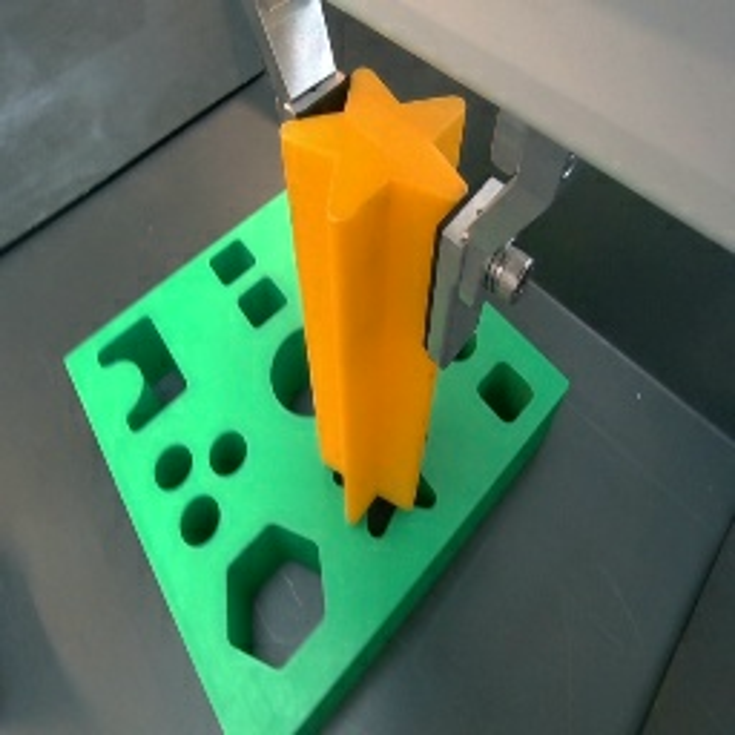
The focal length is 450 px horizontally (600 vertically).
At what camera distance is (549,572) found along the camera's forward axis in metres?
0.27

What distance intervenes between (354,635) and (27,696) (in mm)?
197

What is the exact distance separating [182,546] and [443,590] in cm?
15.1

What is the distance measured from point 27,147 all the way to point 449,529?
0.46 m

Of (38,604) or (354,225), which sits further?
(38,604)

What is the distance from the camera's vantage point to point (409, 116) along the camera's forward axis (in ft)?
0.43

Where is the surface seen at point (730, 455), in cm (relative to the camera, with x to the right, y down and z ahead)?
(24.9, 4.4, 29.7)

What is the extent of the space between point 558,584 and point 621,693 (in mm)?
50

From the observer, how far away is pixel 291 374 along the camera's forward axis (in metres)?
0.32

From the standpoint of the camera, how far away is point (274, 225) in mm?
339

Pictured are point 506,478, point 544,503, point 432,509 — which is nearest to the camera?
point 432,509

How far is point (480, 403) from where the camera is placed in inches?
10.46

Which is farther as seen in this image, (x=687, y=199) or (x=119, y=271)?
(x=119, y=271)

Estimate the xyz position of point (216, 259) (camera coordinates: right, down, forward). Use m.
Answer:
(-0.105, -0.060, 0.330)

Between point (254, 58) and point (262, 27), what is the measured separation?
450mm

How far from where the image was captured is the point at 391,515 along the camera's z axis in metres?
0.25

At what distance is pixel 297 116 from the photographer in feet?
0.42

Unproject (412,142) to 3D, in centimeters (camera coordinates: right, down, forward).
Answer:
(1.5, -4.8, 12.6)

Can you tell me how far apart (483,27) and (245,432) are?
0.724 feet

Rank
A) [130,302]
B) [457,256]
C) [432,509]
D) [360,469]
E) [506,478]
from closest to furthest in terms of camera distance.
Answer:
[457,256] < [360,469] < [432,509] < [506,478] < [130,302]

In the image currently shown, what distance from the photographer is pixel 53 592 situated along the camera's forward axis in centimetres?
27.9

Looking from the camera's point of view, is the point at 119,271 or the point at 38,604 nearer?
the point at 38,604

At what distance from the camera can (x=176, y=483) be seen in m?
0.28
